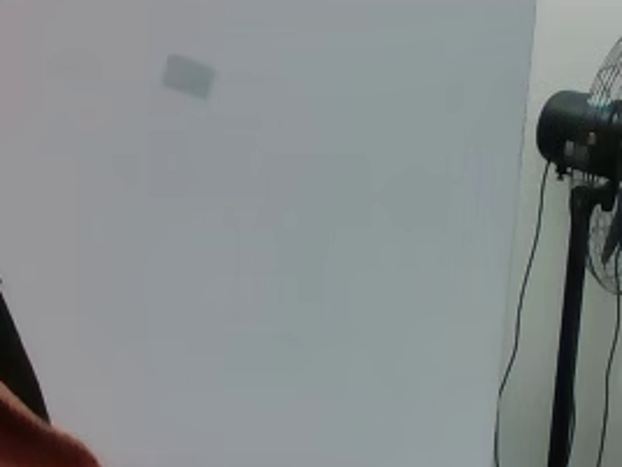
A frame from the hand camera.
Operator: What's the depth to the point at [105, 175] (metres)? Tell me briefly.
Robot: The depth of the point at [105, 175] is 0.880 m.
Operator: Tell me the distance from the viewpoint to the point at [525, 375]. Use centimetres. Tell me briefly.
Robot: Seen from the camera, the point at [525, 375] lies at a depth of 210.7 cm.
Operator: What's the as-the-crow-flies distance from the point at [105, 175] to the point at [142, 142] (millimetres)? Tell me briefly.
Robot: The estimated distance from the point at [142, 142] to the point at [105, 175] is 31 mm.
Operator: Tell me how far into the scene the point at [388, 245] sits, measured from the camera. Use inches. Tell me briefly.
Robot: Relative to the camera, the point at [388, 245] sits at a depth of 33.4 in.
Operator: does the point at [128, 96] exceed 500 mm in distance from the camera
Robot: yep
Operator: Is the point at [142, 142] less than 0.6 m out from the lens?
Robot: nope
